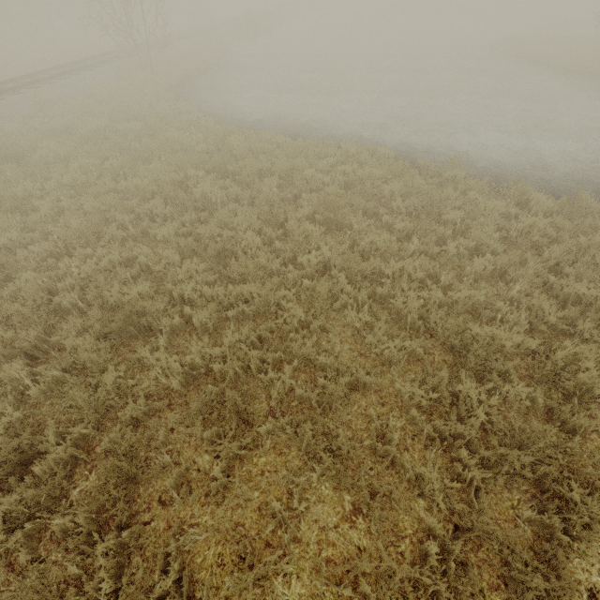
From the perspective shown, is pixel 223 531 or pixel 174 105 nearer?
pixel 223 531

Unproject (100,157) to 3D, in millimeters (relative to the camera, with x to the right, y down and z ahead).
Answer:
(-6293, -4487, 9477)

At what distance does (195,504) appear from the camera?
10.7 ft

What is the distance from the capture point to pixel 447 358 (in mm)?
4496

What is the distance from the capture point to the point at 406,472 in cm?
343

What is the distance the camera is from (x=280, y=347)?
15.4 feet

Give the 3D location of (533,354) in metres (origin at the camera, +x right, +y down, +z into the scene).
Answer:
(3.51, 0.82, 4.51)

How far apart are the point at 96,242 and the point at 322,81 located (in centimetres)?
1688

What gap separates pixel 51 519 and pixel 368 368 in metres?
4.00

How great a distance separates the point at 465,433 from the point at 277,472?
222 centimetres

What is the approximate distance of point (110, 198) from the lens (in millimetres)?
7270

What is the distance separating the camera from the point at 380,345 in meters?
4.29

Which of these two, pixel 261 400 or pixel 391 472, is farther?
pixel 261 400

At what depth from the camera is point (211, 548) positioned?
3.02 meters

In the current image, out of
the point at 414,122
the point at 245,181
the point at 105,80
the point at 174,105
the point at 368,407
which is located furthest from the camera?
the point at 105,80

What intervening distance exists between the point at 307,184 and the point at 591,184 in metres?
7.79

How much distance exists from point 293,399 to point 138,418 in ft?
6.76

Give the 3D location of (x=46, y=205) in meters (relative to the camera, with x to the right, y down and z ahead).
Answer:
(-5.83, -2.17, 6.90)

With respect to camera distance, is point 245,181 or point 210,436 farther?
point 245,181

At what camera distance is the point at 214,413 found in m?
3.79

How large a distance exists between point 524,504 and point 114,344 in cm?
580

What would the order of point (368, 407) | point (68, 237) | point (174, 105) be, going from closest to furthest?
1. point (368, 407)
2. point (68, 237)
3. point (174, 105)

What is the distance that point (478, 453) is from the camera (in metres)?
3.50
